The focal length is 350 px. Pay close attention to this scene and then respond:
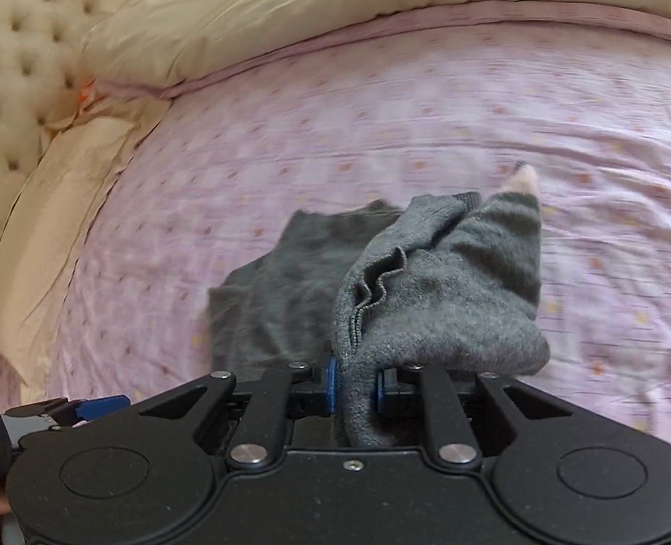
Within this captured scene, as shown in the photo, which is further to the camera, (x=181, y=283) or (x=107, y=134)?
(x=107, y=134)

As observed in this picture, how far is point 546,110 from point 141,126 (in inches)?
30.08

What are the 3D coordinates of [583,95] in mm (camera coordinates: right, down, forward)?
(275, -199, 288)

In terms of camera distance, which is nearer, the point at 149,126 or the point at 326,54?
the point at 326,54

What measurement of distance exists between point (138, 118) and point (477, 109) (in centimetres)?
70.8

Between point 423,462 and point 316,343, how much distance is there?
0.747 ft

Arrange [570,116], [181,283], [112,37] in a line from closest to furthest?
1. [570,116]
2. [181,283]
3. [112,37]

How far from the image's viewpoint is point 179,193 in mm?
477

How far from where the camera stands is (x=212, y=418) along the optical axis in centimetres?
7.5

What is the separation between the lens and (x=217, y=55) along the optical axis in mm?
560

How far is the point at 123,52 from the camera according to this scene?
1.935ft

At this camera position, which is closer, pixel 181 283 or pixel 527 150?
pixel 527 150

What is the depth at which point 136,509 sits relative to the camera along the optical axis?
40mm

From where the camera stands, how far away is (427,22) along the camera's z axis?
0.43 m

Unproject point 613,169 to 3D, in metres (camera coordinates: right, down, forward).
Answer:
(0.257, -0.096, 0.244)

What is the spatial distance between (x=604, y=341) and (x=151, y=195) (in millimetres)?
612

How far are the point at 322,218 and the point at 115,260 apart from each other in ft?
1.21

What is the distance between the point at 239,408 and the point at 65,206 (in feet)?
2.40

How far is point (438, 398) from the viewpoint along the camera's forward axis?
7.8cm

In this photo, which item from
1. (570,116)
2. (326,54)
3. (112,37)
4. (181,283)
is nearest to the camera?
(570,116)

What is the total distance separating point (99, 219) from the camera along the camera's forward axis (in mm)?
577

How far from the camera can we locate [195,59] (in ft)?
1.89

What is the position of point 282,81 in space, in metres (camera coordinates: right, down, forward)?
(-0.089, -0.307, 0.509)
